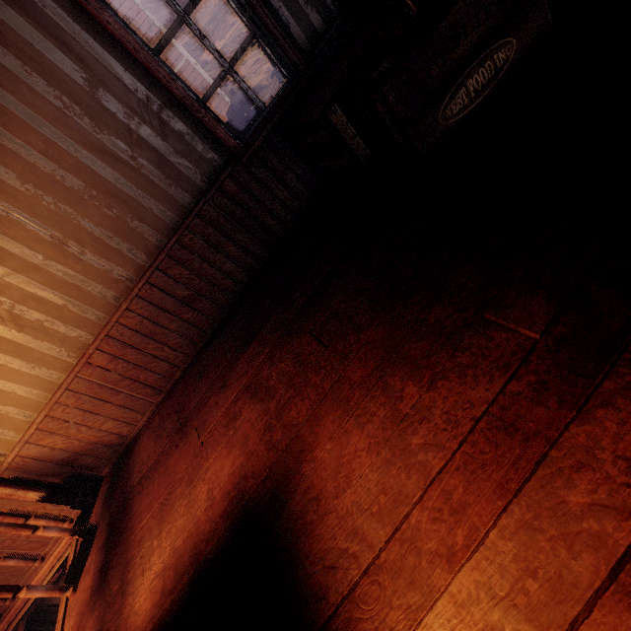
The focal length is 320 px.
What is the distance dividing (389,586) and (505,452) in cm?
64

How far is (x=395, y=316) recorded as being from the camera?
5.77 feet

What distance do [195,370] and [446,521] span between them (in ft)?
8.73

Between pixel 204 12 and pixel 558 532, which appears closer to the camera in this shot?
pixel 558 532

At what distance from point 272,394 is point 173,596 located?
1.26 metres

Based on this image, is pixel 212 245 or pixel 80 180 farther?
pixel 212 245

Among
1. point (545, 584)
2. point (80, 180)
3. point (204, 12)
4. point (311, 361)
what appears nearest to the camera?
point (545, 584)

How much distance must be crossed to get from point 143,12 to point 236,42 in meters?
34.5

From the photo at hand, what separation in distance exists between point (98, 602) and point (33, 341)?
209 centimetres

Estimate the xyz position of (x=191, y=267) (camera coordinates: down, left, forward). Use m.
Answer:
(-0.46, 1.20, 3.05)

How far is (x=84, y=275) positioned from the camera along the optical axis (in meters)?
2.71

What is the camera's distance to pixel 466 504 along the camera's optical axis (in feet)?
3.63

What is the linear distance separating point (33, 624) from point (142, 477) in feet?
8.85

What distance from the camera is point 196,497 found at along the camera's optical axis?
2.14 meters

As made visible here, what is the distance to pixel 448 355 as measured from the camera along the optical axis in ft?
4.71

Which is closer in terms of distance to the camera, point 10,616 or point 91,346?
point 91,346

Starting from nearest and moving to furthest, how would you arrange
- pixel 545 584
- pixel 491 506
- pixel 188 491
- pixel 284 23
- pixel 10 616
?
pixel 545 584 → pixel 491 506 → pixel 188 491 → pixel 284 23 → pixel 10 616

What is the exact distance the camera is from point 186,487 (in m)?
2.28

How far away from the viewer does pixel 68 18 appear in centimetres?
216

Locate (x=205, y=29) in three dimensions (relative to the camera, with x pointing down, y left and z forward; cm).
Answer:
(-5016, 1925, 5525)

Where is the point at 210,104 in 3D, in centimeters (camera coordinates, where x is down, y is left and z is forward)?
(-827, 411, 1234)

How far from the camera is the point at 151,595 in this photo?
6.41 ft

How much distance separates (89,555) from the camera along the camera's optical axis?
274 centimetres
